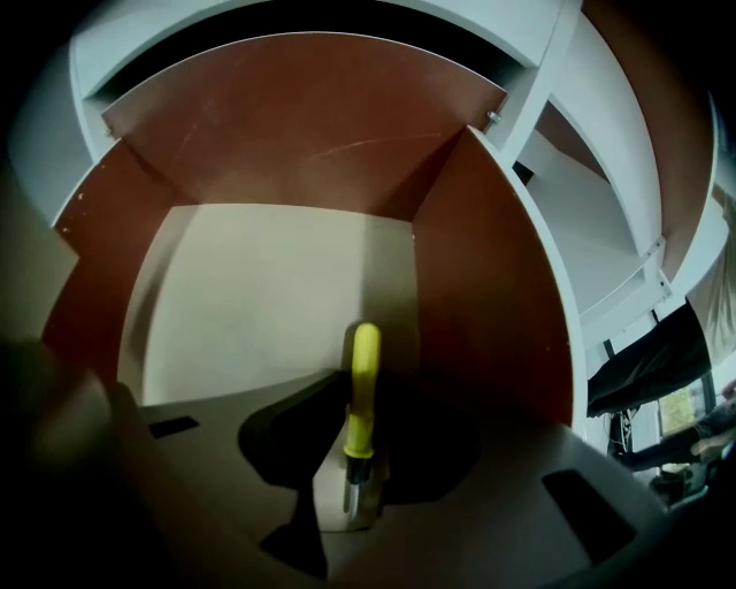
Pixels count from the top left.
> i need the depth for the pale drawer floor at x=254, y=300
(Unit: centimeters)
The camera is 11.3 cm from the pale drawer floor at x=254, y=300.
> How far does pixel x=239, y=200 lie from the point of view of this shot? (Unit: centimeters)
Maybe 13.5 cm.
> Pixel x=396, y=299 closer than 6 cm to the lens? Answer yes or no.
No
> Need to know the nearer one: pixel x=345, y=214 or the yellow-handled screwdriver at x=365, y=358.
Pretty sure it's the yellow-handled screwdriver at x=365, y=358.
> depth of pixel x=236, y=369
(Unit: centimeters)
Approximately 9.6 cm.
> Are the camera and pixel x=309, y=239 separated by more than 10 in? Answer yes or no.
No
